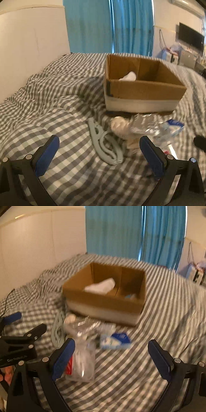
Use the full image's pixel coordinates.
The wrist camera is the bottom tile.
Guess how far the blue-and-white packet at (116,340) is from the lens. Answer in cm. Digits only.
21.4
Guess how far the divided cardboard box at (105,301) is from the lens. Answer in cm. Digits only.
22.2
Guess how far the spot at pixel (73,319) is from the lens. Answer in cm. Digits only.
27.3
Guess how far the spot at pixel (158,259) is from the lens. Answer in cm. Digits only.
176.8
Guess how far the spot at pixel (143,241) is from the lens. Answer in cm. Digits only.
167.1
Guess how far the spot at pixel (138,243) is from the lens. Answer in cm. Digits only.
165.2
